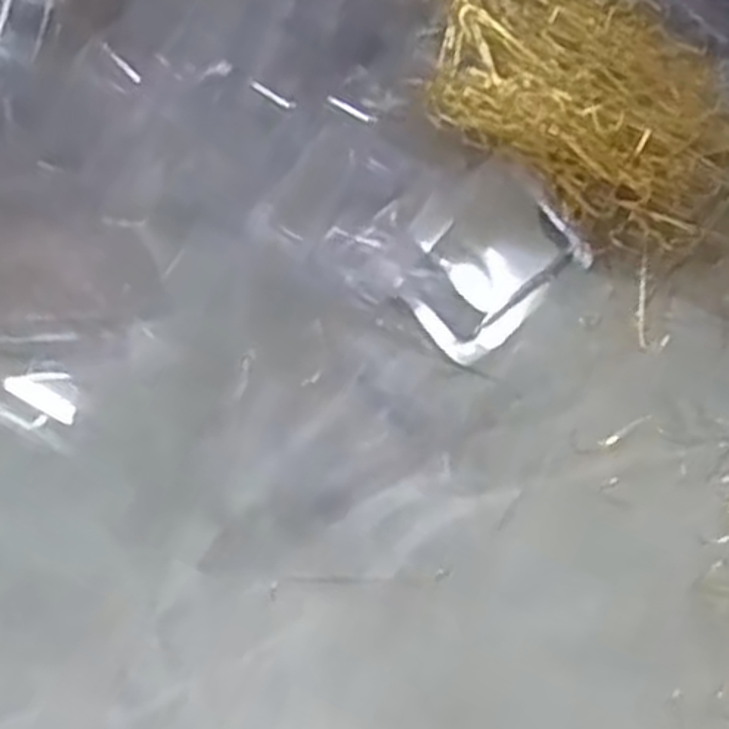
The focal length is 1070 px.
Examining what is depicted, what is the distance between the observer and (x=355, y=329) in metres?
0.463

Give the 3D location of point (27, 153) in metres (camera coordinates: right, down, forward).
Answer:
(-0.153, -0.095, 0.506)

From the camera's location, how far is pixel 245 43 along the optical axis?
543mm

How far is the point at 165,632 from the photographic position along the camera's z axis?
377mm

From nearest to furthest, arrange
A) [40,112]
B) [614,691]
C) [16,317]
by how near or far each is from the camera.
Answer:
[614,691] < [16,317] < [40,112]

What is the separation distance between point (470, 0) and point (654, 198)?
0.387ft

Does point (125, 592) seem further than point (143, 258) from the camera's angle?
No

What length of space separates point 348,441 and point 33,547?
0.127 metres

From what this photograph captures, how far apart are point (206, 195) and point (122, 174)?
4.0cm

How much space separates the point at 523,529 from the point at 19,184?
10.76 inches

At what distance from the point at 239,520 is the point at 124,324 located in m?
0.114

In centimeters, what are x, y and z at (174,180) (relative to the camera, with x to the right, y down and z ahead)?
(-8.7, -8.4, 50.9)

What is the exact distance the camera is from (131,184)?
50.8 cm

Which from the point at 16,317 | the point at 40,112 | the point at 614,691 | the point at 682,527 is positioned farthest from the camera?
the point at 40,112

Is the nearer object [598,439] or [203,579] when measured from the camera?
[203,579]

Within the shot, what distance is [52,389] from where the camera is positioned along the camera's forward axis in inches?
17.50

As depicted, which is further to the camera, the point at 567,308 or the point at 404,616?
the point at 567,308

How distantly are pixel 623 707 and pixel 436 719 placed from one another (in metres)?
0.066

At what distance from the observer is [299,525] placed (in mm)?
408

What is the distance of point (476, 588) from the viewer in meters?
0.389

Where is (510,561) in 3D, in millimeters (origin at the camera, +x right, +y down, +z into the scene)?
(55, 74, 397)

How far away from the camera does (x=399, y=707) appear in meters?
0.360

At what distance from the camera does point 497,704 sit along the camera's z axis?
0.363 metres
